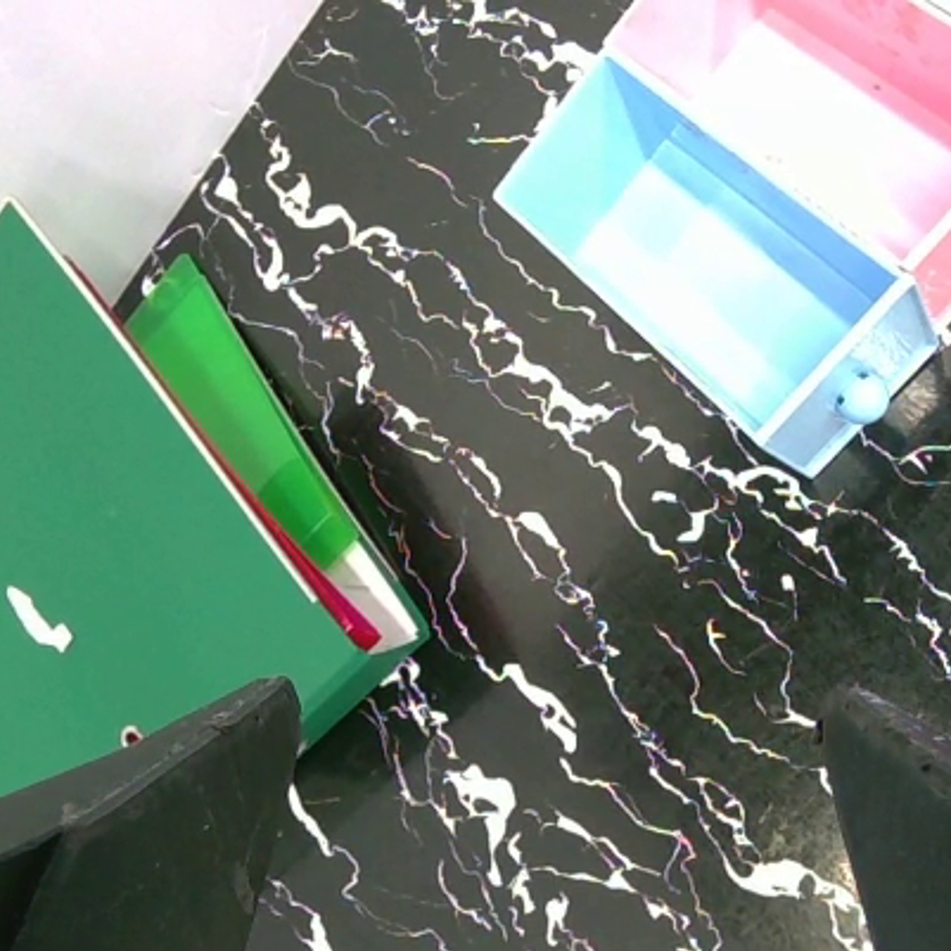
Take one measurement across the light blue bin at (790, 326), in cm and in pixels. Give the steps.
Physical span ≈ 18.1 cm
Edges: (549, 122), (885, 404)
Span in the image = √((885 - 549)² + (404 - 122)²) = 439 px
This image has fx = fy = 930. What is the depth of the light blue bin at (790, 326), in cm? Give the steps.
Distance = focal length × physical span / span in the image = 930 × 18.1 / 439 = 38.3 cm
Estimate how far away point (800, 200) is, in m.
0.34
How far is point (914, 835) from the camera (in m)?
0.11
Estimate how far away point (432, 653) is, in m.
0.46
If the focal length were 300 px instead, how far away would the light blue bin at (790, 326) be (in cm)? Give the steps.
Distance = focal length × physical span / span in the image = 300 × 18.1 / 439 = 12.4 cm
